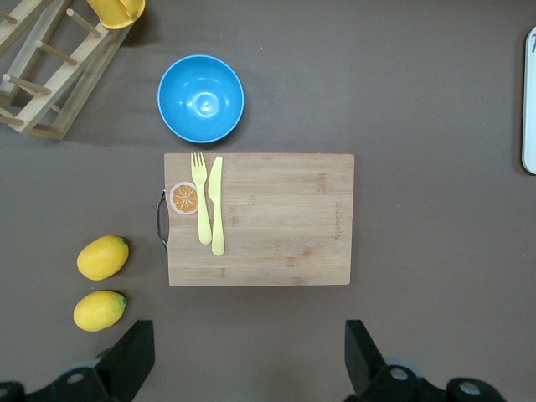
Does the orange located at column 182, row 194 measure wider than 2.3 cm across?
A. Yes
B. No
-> A. Yes
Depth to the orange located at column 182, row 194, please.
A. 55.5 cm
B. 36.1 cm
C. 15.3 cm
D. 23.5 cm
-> A. 55.5 cm
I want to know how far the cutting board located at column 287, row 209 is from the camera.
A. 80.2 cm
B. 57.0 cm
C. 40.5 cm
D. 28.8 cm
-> B. 57.0 cm
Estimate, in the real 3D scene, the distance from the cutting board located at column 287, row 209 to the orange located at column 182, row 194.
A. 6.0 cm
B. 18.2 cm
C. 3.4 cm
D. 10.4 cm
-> B. 18.2 cm
